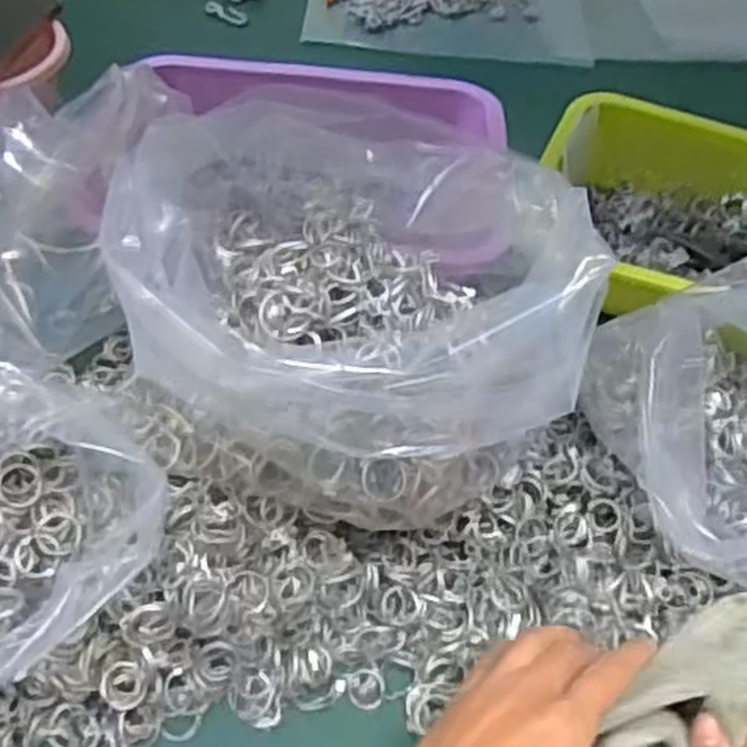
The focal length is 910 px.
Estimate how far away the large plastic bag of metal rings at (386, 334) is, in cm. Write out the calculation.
Endpoints: (102, 258), (614, 258)
Actual size ≈ 23.7 cm
Size in the image = 614 - 102 = 512 px
Distance = focal length · actual size / size in the image = 910 · 23.7 / 512 = 42.1 cm
